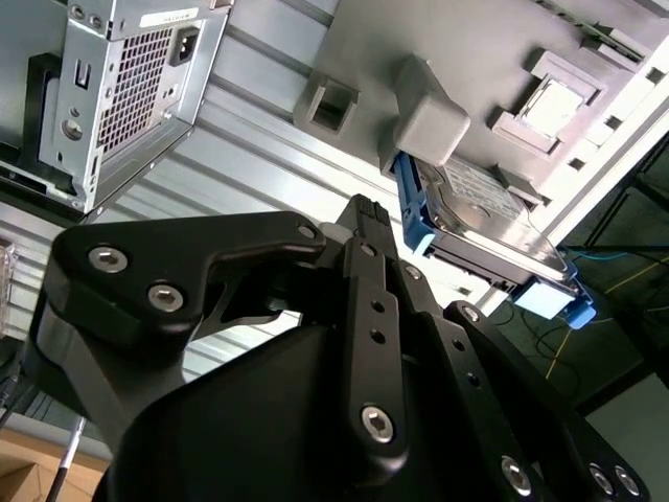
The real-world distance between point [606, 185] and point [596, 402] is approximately 173 centimeters.
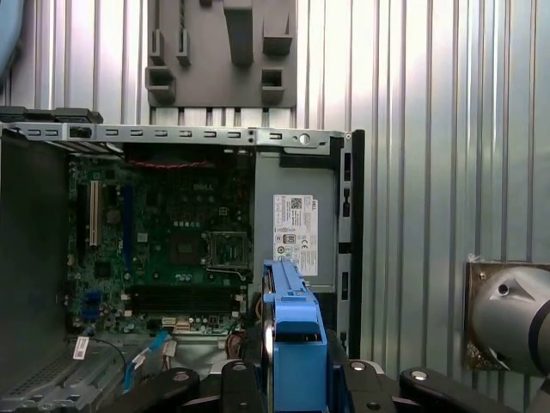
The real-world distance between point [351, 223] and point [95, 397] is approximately 31 centimeters.
